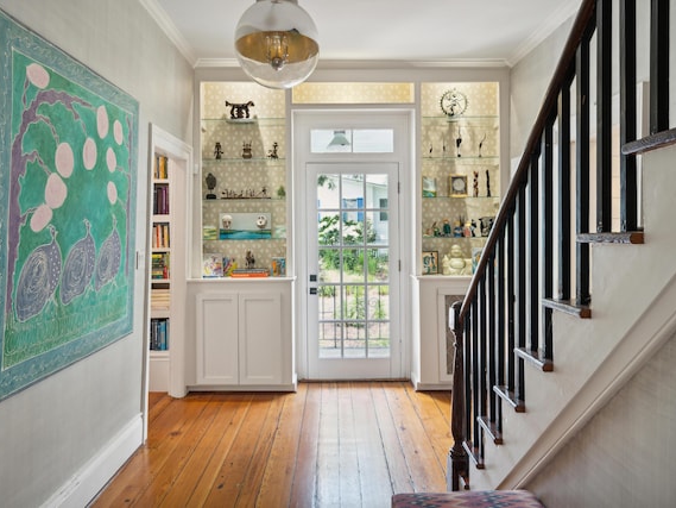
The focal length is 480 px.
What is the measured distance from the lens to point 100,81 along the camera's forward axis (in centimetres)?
236

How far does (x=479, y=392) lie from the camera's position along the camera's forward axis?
6.98 feet

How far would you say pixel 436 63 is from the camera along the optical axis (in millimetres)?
4148

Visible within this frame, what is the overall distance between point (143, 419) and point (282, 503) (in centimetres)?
121

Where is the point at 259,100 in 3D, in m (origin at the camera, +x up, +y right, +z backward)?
(1.37, -0.70, -4.26)

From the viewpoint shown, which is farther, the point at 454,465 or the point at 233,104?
the point at 233,104

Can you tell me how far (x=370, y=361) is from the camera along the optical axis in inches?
173

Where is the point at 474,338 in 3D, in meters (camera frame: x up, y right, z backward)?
(-0.37, 0.61, -2.12)

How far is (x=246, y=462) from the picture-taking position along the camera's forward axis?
2.77 metres

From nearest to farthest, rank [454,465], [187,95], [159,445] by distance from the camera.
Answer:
[454,465] < [159,445] < [187,95]

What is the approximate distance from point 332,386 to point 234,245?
4.98 feet

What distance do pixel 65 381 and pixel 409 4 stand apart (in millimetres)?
2974

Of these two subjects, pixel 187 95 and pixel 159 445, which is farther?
pixel 187 95

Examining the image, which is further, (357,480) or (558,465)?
(357,480)

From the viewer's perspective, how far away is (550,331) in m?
1.44

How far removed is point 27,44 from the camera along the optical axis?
1.76 meters

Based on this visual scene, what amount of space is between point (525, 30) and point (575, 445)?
3194mm

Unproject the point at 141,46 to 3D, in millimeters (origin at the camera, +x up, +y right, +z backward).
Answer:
(1290, -1223, -2945)

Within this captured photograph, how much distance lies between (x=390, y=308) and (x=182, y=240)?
6.34 ft

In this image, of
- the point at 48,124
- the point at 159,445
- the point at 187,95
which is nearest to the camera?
the point at 48,124

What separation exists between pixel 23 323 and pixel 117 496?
1134 mm

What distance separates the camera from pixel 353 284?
172 inches

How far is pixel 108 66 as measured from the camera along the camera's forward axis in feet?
8.20
